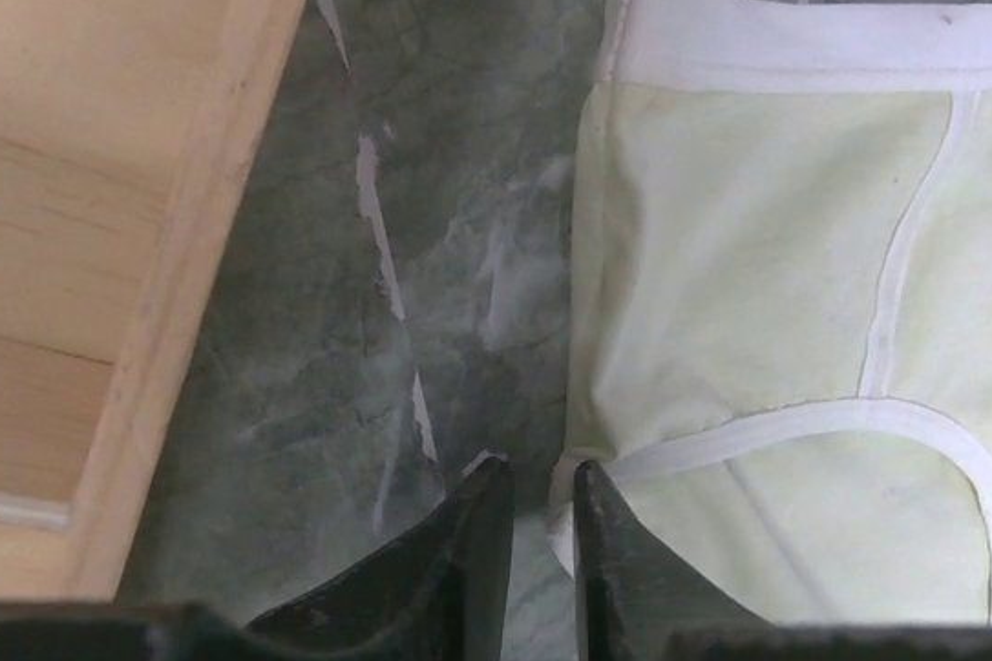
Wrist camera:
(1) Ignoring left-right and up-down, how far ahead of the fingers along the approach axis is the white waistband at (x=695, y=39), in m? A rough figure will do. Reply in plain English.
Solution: For the fingertips to be even with the white waistband at (x=695, y=39), the arm must advance 0.05m.
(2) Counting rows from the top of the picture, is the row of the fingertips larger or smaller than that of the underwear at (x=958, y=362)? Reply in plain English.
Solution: The row number is larger for the fingertips.
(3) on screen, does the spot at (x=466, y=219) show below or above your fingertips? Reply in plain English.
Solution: The spot at (x=466, y=219) appears above the fingertips in the photo.
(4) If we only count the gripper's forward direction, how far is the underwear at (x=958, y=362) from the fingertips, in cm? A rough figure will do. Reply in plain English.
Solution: In the pointing direction, the distance still to close between the jaws and the underwear at (x=958, y=362) is 4cm.
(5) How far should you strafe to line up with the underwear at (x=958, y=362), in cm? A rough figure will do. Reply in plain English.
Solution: The lateral move that lines the hand up with the underwear at (x=958, y=362) is 10cm to the right.
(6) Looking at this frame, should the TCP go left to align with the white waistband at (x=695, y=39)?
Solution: nope
